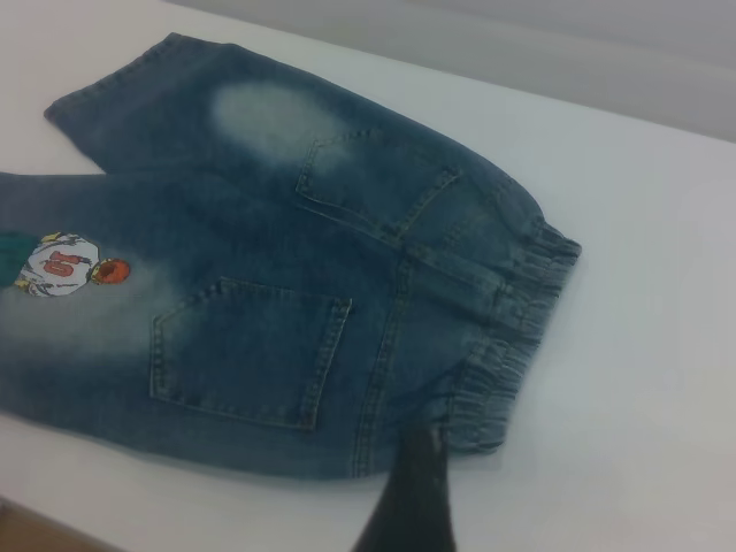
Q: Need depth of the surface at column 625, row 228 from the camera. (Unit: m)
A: 0.620
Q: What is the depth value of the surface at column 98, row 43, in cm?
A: 77.9
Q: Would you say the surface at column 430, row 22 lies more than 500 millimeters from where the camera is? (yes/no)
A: yes
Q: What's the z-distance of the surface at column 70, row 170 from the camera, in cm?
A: 64.3
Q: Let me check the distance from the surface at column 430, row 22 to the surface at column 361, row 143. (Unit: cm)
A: 24.7
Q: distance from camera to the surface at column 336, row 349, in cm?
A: 50.6
